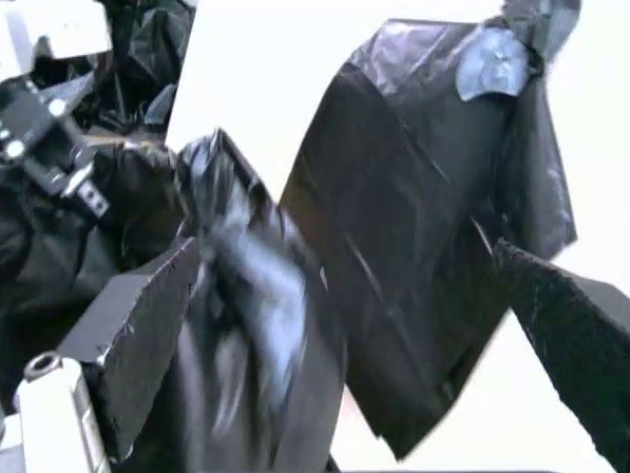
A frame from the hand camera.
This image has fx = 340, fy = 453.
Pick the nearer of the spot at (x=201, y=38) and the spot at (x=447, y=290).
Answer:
the spot at (x=447, y=290)
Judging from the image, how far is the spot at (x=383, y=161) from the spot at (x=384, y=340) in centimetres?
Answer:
16.4 centimetres
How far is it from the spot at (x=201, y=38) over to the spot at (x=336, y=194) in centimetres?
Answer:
49.9 centimetres
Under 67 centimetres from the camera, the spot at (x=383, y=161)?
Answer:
yes
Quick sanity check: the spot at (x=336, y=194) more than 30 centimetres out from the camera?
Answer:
yes
